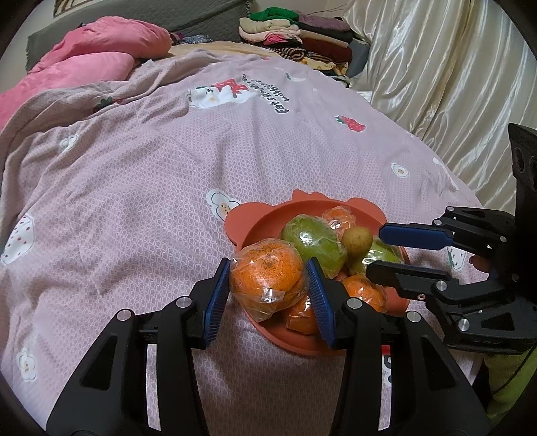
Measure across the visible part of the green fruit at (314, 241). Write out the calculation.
Actual size ≈ 4.9 cm
Opposite edges: (292, 219), (340, 268)
Size in pixels = √((340 − 292)² + (268 − 219)²) = 69 px
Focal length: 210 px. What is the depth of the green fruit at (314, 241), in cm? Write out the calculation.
Distance from the camera = focal length × actual size / size in pixels = 210 × 4.9 / 69 = 14.9 cm
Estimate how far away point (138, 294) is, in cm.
11.5
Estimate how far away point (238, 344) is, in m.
0.11
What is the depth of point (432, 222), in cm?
12.0
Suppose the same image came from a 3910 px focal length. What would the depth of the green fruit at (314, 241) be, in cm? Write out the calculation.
Distance from the camera = focal length × actual size / size in pixels = 3910 × 4.9 / 69 = 277.7 cm
